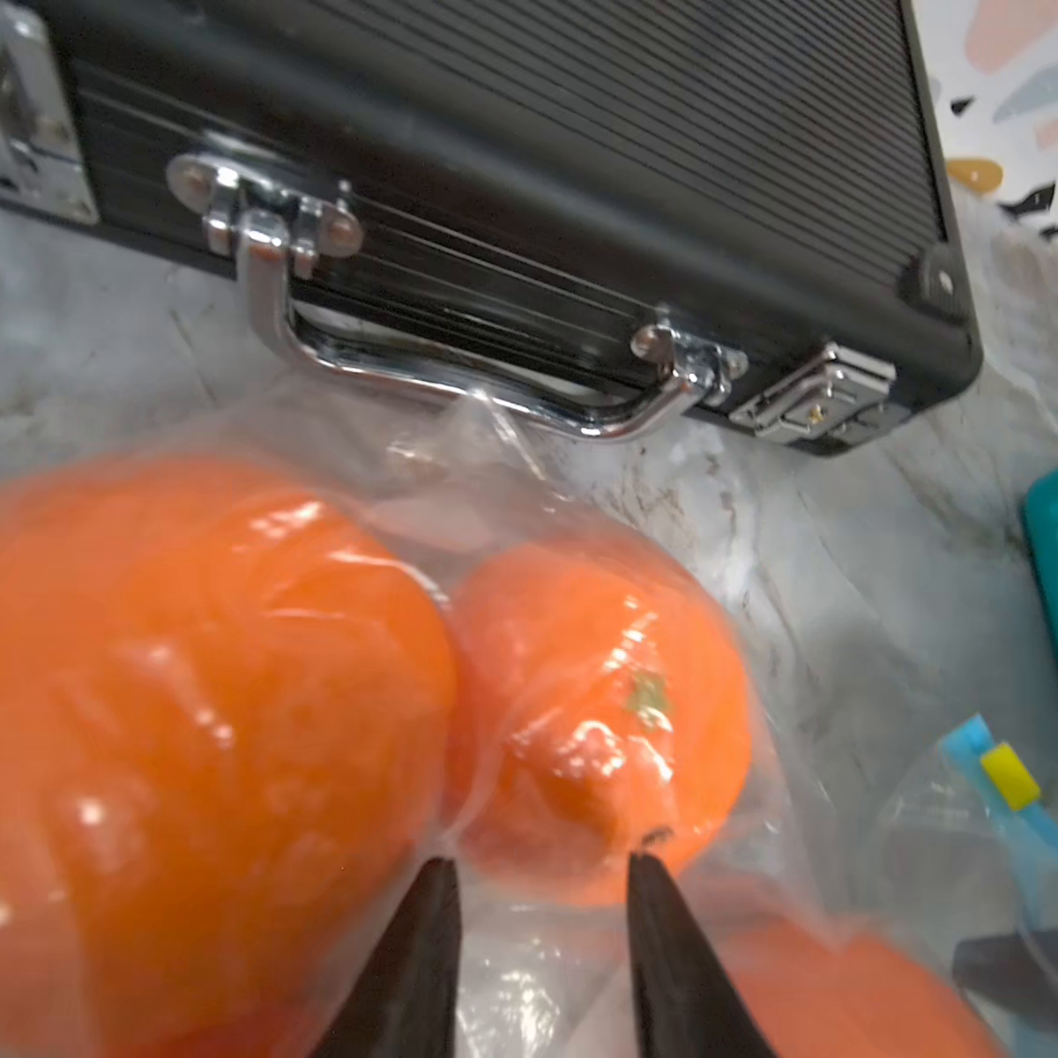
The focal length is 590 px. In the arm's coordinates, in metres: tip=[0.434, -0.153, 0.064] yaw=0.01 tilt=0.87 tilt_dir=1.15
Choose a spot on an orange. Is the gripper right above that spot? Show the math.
Orange: pixel (153, 597)
Spot straight below the gripper: (452, 843)
Gap right in the picture: about -0.061 m
Gap up in the picture: about 0.040 m
Picture right, in the arm's axes = (cos(yaw), sin(yaw)) = (cos(0.01), sin(0.01)) = (1.000, 0.010)
Picture up, in the arm's axes = (-sin(yaw), cos(yaw)) = (-0.010, 1.000)
Move = gap right * picture right + gap up * picture up = -0.061 * (1.000, 0.010) + 0.040 * (-0.010, 1.000) = (-0.061, 0.039) m
Target = tip + move = (0.434, -0.153) + (-0.061, 0.039) = (0.373, -0.114) m
Distance to move = sqrt((-0.061)^2 + 0.039^2) = 0.072 m
Lined up (within 0.02 m)? 0.072 >= 0.02, so no
